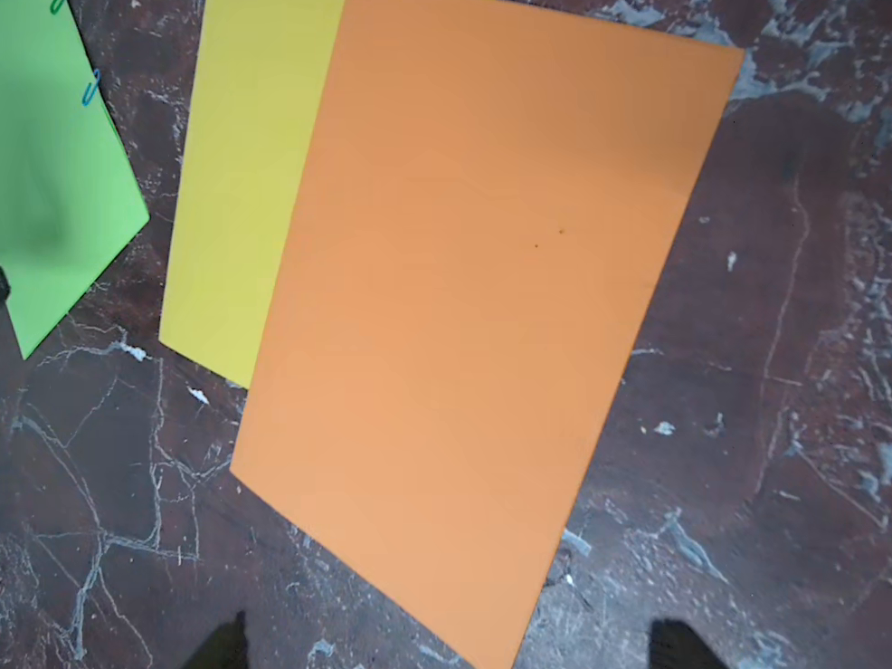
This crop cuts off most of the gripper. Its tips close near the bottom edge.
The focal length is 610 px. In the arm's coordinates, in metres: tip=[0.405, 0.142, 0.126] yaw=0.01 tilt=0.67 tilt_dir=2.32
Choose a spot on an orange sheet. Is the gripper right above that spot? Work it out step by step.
Orange sheet: at (475, 297)
Going straight down, the gripper lands at: (617, 481)
Error right in the image ≈ -0.049 m
Error up in the image ≈ 0.055 m
Image right, in the arm's axes = (cos(yaw), sin(yaw)) = (cos(0.01), sin(0.01)) = (1.000, 0.010)
Image up, in the arm's axes = (-sin(yaw), cos(yaw)) = (-0.010, 1.000)
Move = error right × image right + error up × image up = -0.049 × (1.000, 0.010) + 0.055 × (-0.010, 1.000) = (-0.050, 0.055) m
New position = tip + move = (0.405, 0.142) + (-0.050, 0.055) = (0.355, 0.197) m
Length of the move = √((-0.050)² + 0.055²) = 0.074 m
Lined up (within 0.02 m)? 0.074 ≥ 0.02, so no
